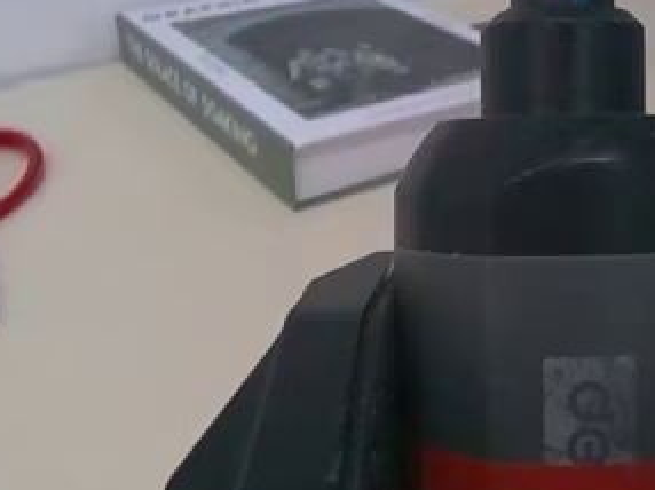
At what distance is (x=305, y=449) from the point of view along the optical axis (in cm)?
6.7

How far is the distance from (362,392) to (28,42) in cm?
51.2

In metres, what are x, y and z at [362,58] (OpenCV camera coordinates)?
(0.019, -0.095, 0.462)

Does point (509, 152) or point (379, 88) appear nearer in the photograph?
point (509, 152)

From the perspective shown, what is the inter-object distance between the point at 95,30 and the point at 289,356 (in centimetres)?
51.5

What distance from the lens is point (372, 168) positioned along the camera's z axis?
40.1 centimetres

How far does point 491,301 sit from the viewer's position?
7.3 cm

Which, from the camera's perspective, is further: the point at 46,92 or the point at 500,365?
the point at 46,92

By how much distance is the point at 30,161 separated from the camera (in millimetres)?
440

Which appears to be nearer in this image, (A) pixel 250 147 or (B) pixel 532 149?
(B) pixel 532 149

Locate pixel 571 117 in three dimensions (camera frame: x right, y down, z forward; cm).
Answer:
(2.1, -1.1, 7.4)

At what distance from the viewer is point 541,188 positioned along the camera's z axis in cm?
7.0

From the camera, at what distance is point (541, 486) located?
7.4cm

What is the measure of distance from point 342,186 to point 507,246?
0.329 metres

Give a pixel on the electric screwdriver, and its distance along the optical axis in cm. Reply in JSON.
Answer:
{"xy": [564, 399], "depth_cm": 7.2}

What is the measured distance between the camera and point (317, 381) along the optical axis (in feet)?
0.240

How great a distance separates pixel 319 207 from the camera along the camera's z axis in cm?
39.2

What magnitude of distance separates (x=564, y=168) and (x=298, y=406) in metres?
0.028
